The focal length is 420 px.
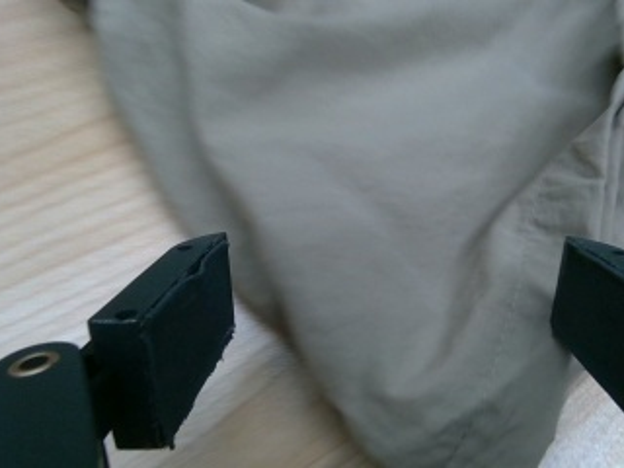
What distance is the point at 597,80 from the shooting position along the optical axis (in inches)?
7.05

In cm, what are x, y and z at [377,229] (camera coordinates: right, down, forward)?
(2.1, -0.2, 13.1)

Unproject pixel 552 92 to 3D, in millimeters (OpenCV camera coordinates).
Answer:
(106, -62, 176)

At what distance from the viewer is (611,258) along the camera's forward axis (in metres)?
0.077

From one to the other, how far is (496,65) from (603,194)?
81 millimetres

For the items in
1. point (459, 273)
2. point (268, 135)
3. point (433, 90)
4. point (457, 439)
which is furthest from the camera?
point (433, 90)

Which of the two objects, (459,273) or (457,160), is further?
(457,160)

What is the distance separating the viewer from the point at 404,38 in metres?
0.177

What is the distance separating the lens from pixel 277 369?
0.118 metres

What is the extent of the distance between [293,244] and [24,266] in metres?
0.080

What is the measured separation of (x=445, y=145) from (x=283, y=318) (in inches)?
3.72

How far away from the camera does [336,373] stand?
0.099m

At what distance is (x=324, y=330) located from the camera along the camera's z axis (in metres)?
0.105

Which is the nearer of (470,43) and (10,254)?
(10,254)

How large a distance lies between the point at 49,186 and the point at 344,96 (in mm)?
107

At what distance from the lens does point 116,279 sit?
13.0 cm

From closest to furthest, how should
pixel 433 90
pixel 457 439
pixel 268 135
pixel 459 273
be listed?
pixel 457 439, pixel 459 273, pixel 268 135, pixel 433 90

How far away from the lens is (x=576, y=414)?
0.099 metres

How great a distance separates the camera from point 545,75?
0.181m

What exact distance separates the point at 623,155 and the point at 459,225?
0.253ft

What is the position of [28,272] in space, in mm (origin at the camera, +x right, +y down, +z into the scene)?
(-82, 11, 131)

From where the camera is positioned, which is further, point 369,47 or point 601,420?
point 369,47

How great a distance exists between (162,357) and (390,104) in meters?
0.132
